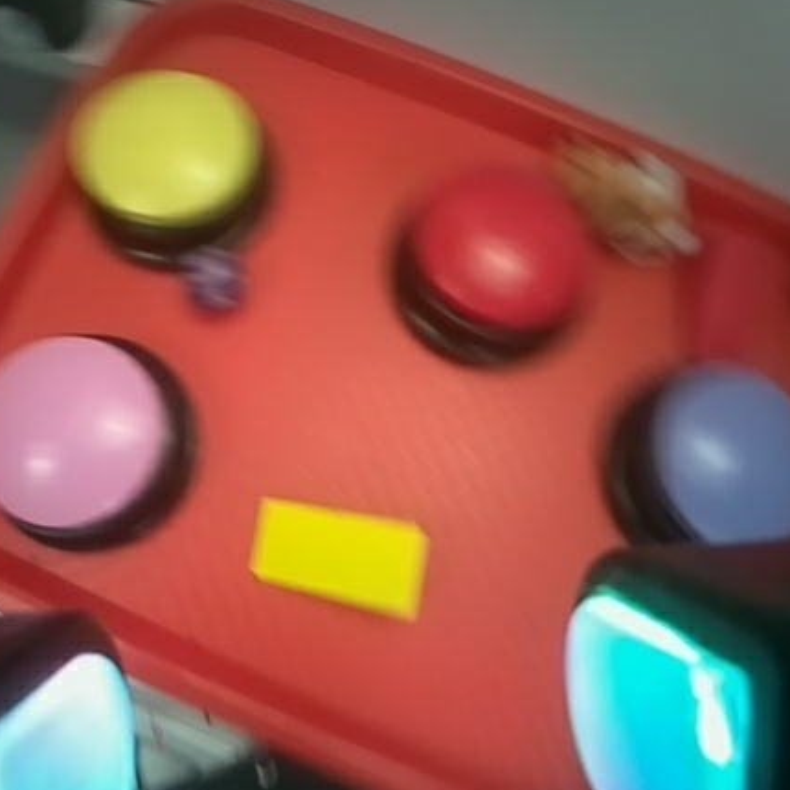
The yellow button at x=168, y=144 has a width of 8 centimeters.
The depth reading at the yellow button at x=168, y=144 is 23 centimeters.
